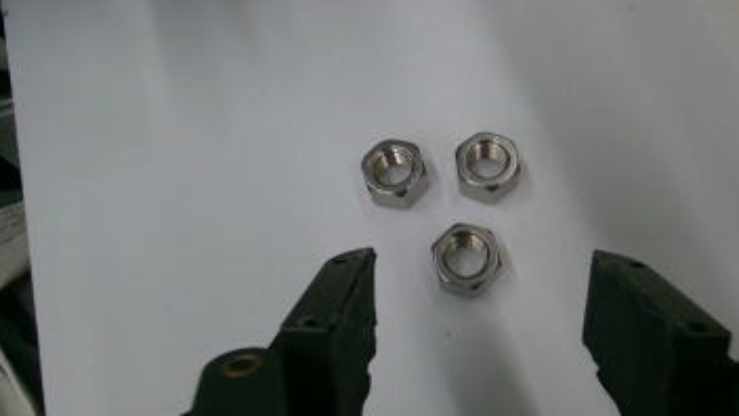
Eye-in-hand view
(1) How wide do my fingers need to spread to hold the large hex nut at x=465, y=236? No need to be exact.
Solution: about 0.02 meters
